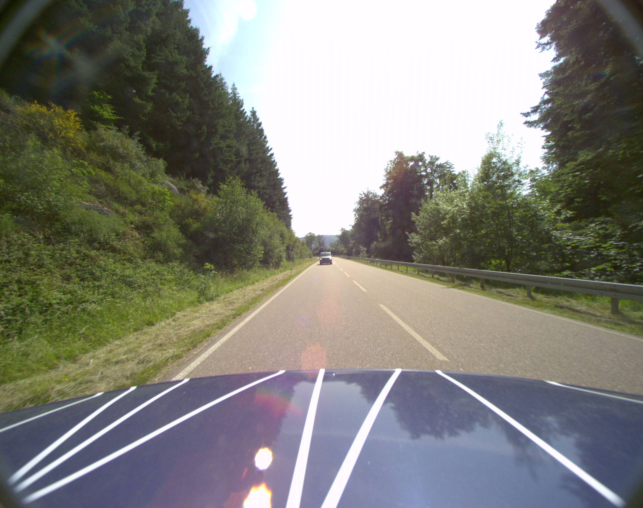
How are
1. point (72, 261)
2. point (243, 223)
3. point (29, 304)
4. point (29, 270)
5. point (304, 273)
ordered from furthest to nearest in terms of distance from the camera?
point (304, 273) → point (243, 223) → point (72, 261) → point (29, 270) → point (29, 304)

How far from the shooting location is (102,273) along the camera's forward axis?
7.02 meters

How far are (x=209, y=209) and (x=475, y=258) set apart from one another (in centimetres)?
1598

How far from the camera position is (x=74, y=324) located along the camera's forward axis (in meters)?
4.97

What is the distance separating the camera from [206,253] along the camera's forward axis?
1419 centimetres

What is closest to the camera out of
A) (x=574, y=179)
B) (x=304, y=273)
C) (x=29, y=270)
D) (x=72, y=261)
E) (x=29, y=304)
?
(x=29, y=304)

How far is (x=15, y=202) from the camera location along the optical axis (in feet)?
20.8

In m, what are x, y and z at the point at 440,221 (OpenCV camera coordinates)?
(9.61, -2.83, 18.42)

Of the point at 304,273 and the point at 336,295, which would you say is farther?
the point at 304,273

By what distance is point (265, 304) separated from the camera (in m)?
8.07

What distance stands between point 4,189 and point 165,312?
19.3ft

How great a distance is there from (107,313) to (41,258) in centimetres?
230

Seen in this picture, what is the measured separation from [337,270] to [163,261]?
1472 centimetres

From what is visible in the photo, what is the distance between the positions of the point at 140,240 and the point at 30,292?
5.82 meters

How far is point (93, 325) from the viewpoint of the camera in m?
5.37

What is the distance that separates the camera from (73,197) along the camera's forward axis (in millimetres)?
7843

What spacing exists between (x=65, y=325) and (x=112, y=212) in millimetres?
7387

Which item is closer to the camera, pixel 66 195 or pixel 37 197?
pixel 37 197

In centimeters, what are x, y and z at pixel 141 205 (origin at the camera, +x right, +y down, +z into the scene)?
(-945, -265, 1177)

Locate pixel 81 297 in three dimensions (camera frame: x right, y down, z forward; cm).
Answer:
(-649, 110, 609)

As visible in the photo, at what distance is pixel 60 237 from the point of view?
24.1 ft

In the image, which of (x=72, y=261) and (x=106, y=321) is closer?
(x=106, y=321)

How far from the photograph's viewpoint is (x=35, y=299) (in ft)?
16.8
